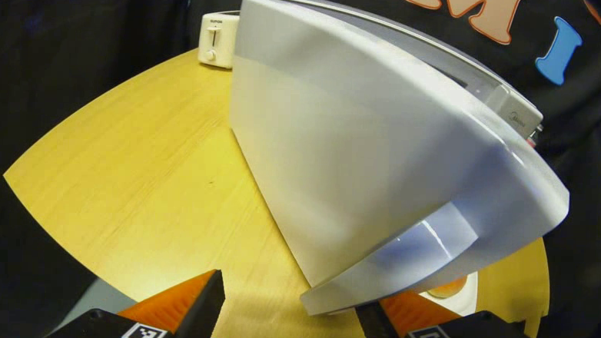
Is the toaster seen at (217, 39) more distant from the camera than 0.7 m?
No.

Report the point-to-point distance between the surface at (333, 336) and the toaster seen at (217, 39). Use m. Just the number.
0.686

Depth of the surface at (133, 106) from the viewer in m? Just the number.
0.401

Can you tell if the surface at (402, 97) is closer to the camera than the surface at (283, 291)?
Yes.

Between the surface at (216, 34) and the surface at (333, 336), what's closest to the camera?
surface at (333, 336)

